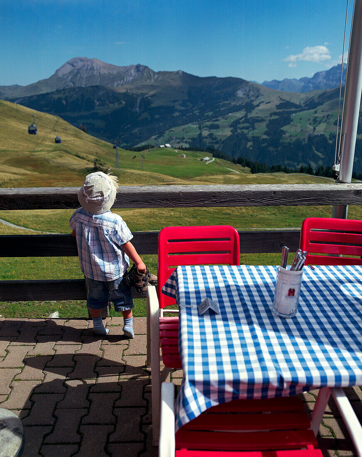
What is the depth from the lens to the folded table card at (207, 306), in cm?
145.6
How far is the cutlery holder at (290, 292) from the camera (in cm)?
137.8
